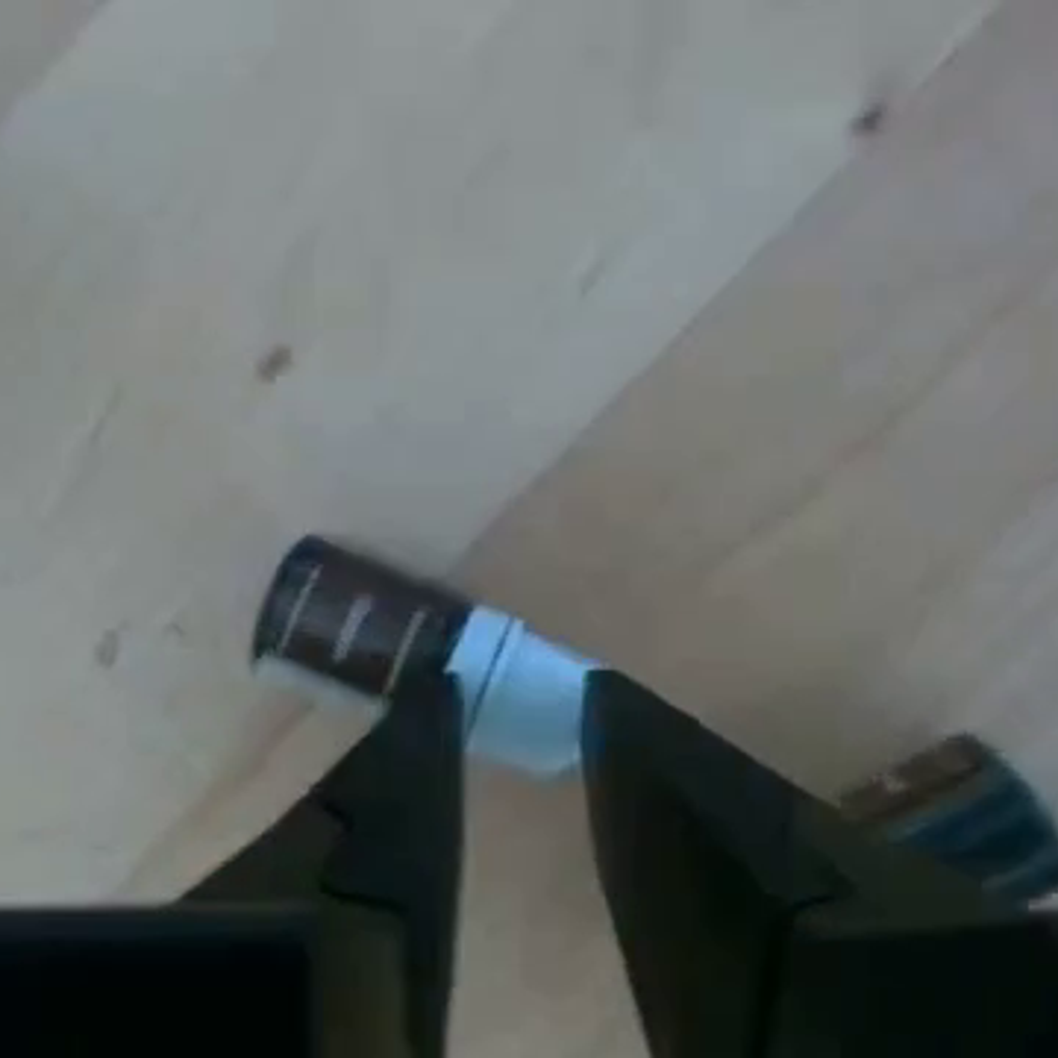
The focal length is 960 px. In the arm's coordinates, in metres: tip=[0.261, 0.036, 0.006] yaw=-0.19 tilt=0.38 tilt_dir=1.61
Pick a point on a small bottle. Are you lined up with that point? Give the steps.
Small bottle: pixel (362, 627)
Spot straight below the gripper: (513, 702)
Gap right in the picture ~ -0.018 m
Gap up in the picture ~ 0.009 m
Picture right, in the arm's axes = (cos(yaw), sin(yaw)) = (cos(-0.19), sin(-0.19)) = (0.982, -0.189)
Picture up, in the arm's axes = (-sin(yaw), cos(yaw)) = (0.189, 0.982)
Move = gap right * picture right + gap up * picture up = -0.018 * (0.982, -0.189) + 0.009 * (0.189, 0.982) = (-0.016, 0.012) m
Goal = tip + move = (0.261, 0.036) + (-0.016, 0.012) = (0.245, 0.048) m
Length of the move = sqrt((-0.016)**2 + 0.012**2) = 0.02000 m
Lined up (within 0.02 m)? 0.02000 >= 0.02, so no
